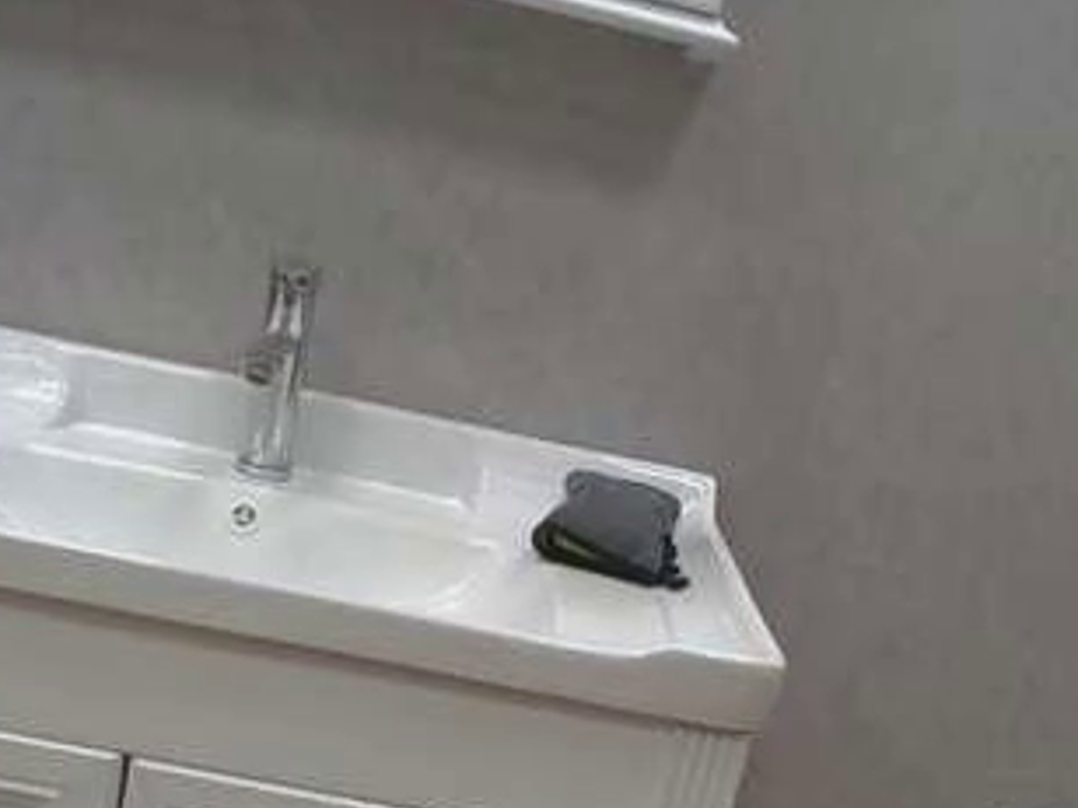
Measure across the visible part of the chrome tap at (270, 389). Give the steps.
Actual span ≈ 18.6 cm
Edges: (258, 476), (290, 261)
Span in the image = sqrt((290 - 258)^2 + (476 - 261)^2) = 217 px
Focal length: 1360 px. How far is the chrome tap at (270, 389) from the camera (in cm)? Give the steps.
Distance = focal length * actual span / span in the image = 1360 * 18.6 / 217 = 116.6 cm
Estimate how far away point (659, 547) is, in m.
1.10
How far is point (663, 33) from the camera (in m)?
1.07
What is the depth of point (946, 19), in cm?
117.7
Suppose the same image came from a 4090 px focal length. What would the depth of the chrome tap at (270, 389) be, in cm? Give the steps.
Distance = focal length * actual span / span in the image = 4090 * 18.6 / 217 = 350.6 cm
